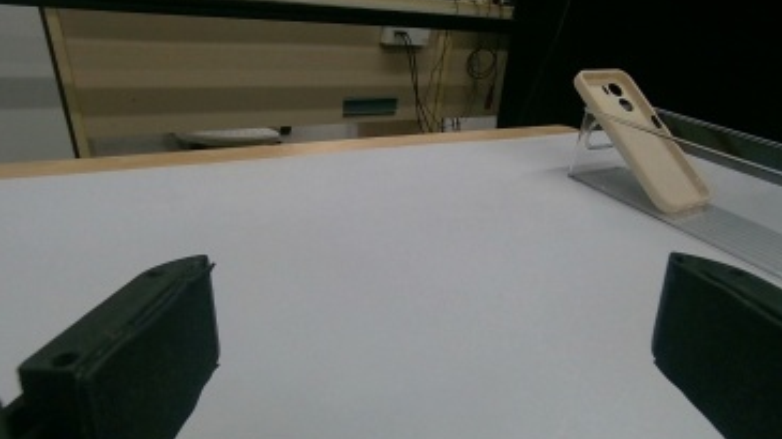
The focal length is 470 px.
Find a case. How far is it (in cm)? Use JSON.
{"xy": [641, 142], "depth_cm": 44.2}
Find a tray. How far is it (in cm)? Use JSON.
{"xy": [744, 238], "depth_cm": 39.7}
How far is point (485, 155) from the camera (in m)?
0.53
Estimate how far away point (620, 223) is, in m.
0.40
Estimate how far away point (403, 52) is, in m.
1.59
